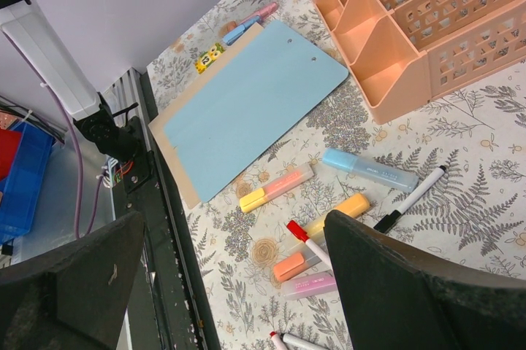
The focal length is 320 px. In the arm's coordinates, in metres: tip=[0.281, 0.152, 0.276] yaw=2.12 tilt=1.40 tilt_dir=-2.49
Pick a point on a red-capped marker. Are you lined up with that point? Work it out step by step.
Red-capped marker: pixel (294, 227)
Where the gripper would land if it went straight down: (364, 292)
Gap right in the picture ≈ -0.065 m
Gap up in the picture ≈ 0.078 m
Picture right, in the arm's axes = (cos(yaw), sin(yaw)) = (cos(2.12), sin(2.12)) = (-0.522, 0.853)
Picture up, in the arm's axes = (-sin(yaw), cos(yaw)) = (-0.853, -0.522)
Move = gap right × picture right + gap up × picture up = -0.065 × (-0.522, 0.853) + 0.078 × (-0.853, -0.522) = (-0.033, -0.096) m
Goal = tip + move = (0.281, 0.152) + (-0.033, -0.096) = (0.248, 0.056) m
Length of the move = √((-0.033)² + (-0.096)²) = 0.102 m
Lined up (within 0.02 m)? 0.102 ≥ 0.02, so no
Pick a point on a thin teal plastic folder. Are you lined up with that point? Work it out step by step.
Thin teal plastic folder: pixel (281, 76)
Where the gripper would land if it went straight down: (364, 292)
Gap right in the picture ≈ -0.065 m
Gap up in the picture ≈ 0.353 m
Picture right, in the arm's axes = (cos(yaw), sin(yaw)) = (cos(2.12), sin(2.12)) = (-0.522, 0.853)
Picture up, in the arm's axes = (-sin(yaw), cos(yaw)) = (-0.853, -0.522)
Move = gap right × picture right + gap up × picture up = -0.065 × (-0.522, 0.853) + 0.353 × (-0.853, -0.522) = (-0.267, -0.240) m
Goal = tip + move = (0.281, 0.152) + (-0.267, -0.240) = (0.014, -0.088) m
Length of the move = √((-0.267)² + (-0.240)²) = 0.359 m
Lined up (within 0.02 m)? 0.359 ≥ 0.02, so no
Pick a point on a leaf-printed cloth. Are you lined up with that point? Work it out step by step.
Leaf-printed cloth: pixel (473, 222)
Where the gripper would land if it went straight down: (364, 292)
Gap right in the picture ≈ 0.121 m
Gap up in the picture ≈ 0.057 m
Picture right, in the arm's axes = (cos(yaw), sin(yaw)) = (cos(2.12), sin(2.12)) = (-0.522, 0.853)
Picture up, in the arm's axes = (-sin(yaw), cos(yaw)) = (-0.853, -0.522)
Move = gap right × picture right + gap up × picture up = 0.121 × (-0.522, 0.853) + 0.057 × (-0.853, -0.522) = (-0.112, 0.073) m
Goal = tip + move = (0.281, 0.152) + (-0.112, 0.073) = (0.169, 0.225) m
Length of the move = √((-0.112)² + 0.073²) = 0.134 m
Lined up (within 0.02 m)? 0.134 ≥ 0.02, so no
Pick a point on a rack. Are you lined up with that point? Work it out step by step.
Rack: pixel (487, 34)
Where the gripper would land if it went straight down: (364, 292)
Gap right in the picture ≈ 0.181 m
Gap up in the picture ≈ 0.225 m
Picture right, in the arm's axes = (cos(yaw), sin(yaw)) = (cos(2.12), sin(2.12)) = (-0.522, 0.853)
Picture up, in the arm's axes = (-sin(yaw), cos(yaw)) = (-0.853, -0.522)
Move = gap right × picture right + gap up × picture up = 0.181 × (-0.522, 0.853) + 0.225 × (-0.853, -0.522) = (-0.286, 0.037) m
Goal = tip + move = (0.281, 0.152) + (-0.286, 0.037) = (-0.005, 0.189) m
Length of the move = √((-0.286)² + 0.037²) = 0.288 m
Lined up (within 0.02 m)? 0.288 ≥ 0.02, so no
